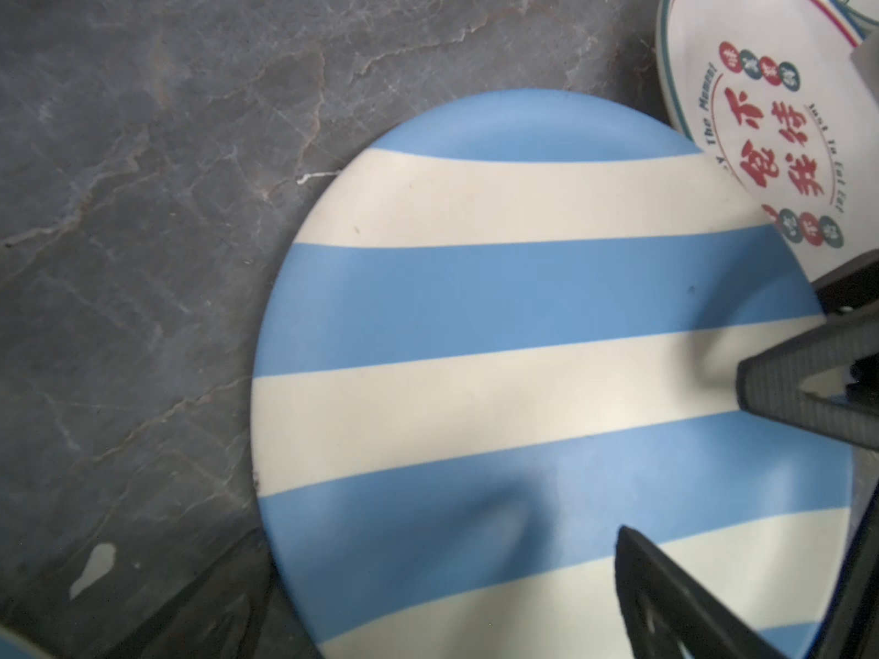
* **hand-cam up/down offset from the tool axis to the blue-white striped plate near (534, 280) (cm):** up 4.6
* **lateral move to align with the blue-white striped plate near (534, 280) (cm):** right 3.2
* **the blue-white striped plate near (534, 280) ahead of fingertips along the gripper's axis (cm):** 6.1
